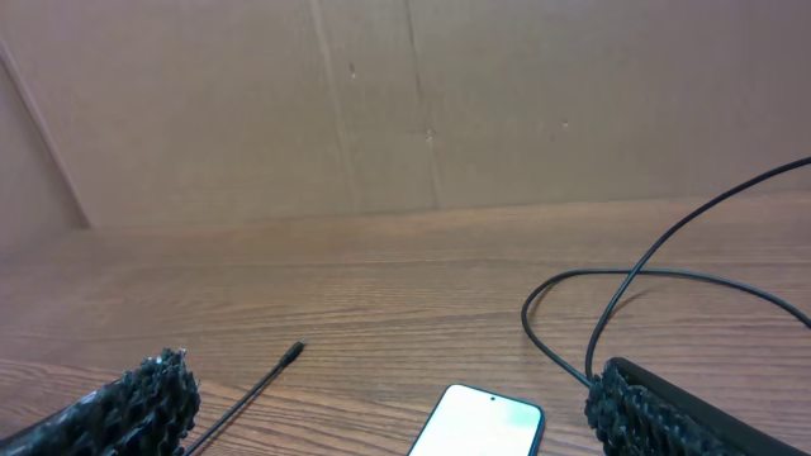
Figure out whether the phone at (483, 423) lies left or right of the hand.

right

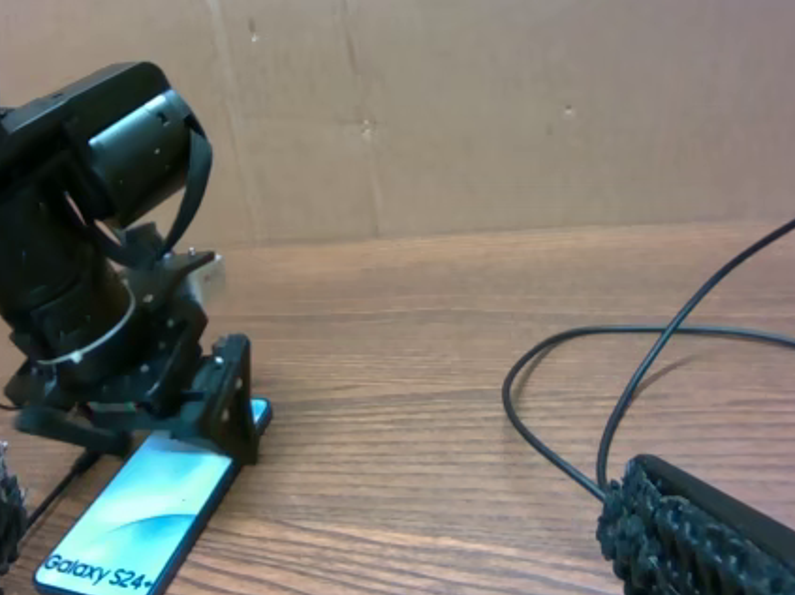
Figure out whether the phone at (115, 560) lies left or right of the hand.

left

